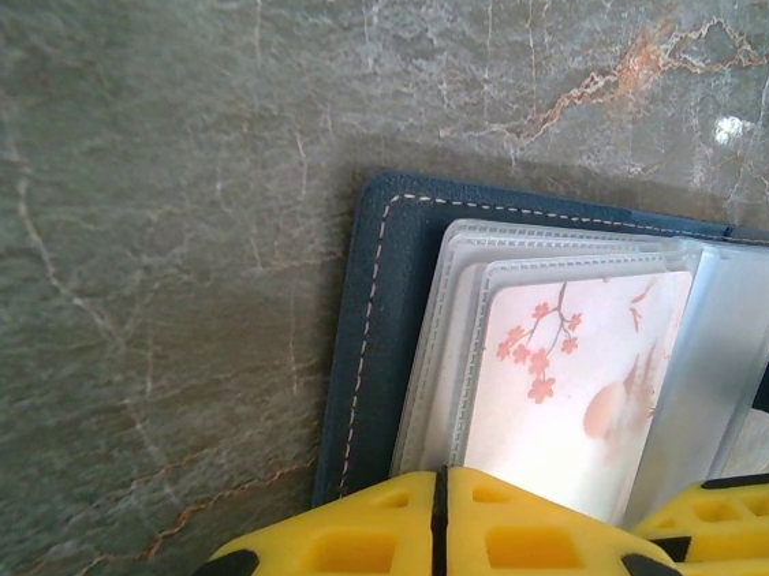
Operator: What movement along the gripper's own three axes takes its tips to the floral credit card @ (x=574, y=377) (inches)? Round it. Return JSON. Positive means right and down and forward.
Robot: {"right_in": 1, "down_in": -1, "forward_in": 1}
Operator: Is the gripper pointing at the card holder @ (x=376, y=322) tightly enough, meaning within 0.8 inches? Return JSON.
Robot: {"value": false}
